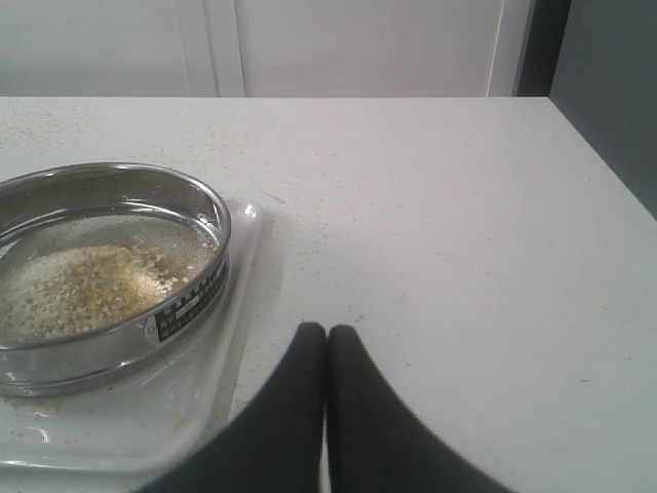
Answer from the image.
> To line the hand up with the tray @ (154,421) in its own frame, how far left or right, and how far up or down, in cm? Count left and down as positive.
10.1, 14.5
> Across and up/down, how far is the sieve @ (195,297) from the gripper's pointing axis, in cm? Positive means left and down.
8.5, 9.3
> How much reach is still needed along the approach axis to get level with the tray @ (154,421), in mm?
144
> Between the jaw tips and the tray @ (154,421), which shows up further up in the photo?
the jaw tips
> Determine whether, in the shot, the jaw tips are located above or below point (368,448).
above
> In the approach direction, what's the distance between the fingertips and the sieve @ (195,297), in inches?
7.9
